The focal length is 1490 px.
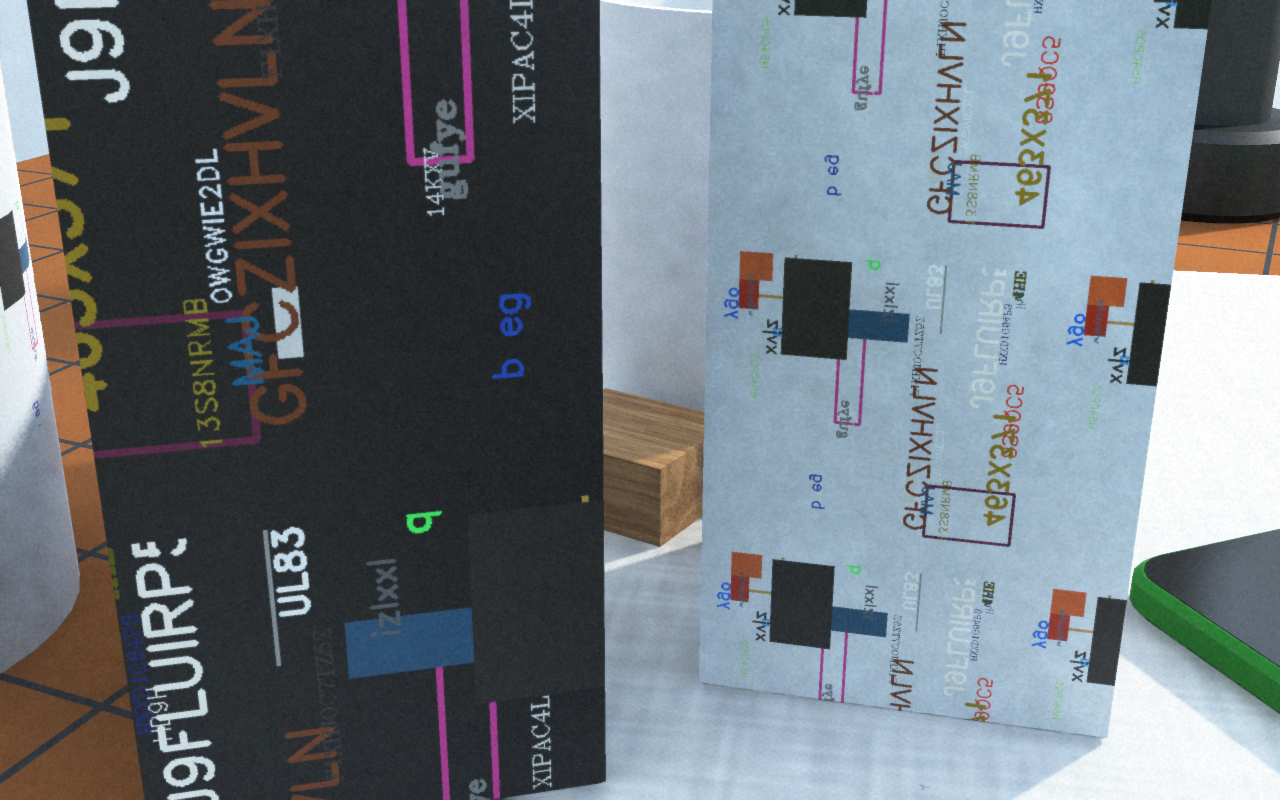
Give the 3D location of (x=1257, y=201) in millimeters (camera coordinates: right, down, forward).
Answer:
(233, -75, 559)

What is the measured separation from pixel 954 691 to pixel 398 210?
127 mm

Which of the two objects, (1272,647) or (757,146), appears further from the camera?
(1272,647)

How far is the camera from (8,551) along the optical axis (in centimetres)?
26.9

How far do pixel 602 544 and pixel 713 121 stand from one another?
0.067 metres

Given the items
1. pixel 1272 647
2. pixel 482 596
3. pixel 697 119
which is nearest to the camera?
pixel 482 596

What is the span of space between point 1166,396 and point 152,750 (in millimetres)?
283

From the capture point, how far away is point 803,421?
24.3 cm

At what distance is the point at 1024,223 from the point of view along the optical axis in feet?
0.729

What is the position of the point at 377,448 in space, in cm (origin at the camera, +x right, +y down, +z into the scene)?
(-3.7, 0.7, 20.8)

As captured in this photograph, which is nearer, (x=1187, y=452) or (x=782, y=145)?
(x=782, y=145)

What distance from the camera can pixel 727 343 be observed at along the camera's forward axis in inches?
9.48

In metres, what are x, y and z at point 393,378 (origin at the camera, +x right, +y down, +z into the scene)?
(-0.034, -0.003, 0.205)

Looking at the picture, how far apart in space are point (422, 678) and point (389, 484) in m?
0.033

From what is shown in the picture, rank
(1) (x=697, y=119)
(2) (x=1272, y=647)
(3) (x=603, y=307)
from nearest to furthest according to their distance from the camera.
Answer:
(2) (x=1272, y=647) → (1) (x=697, y=119) → (3) (x=603, y=307)

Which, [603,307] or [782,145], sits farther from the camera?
[603,307]

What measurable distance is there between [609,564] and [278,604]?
0.347ft

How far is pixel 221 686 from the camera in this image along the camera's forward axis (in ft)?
0.707

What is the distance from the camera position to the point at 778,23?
220 mm

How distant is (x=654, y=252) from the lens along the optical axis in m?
0.336

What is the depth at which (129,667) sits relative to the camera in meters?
0.211

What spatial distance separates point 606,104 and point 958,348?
0.433 ft

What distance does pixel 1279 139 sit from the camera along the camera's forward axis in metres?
0.554
